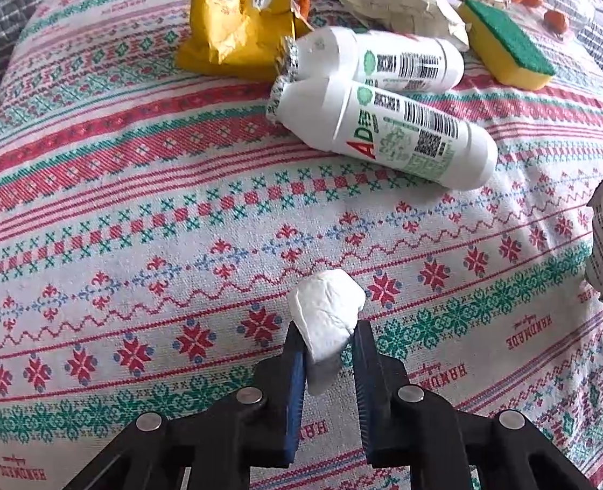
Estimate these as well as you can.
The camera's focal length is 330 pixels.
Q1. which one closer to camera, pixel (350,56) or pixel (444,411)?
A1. Pixel (444,411) is closer.

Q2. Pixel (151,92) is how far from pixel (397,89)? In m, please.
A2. They're about 0.145 m apart.

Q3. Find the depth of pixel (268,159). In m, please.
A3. 0.163 m.

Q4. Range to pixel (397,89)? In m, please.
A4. Its depth is about 0.168 m.

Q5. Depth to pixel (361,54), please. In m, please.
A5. 0.150 m from the camera.

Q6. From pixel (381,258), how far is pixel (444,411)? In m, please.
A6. It comes to 0.094 m.

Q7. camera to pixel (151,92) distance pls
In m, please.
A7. Approximately 0.170 m.

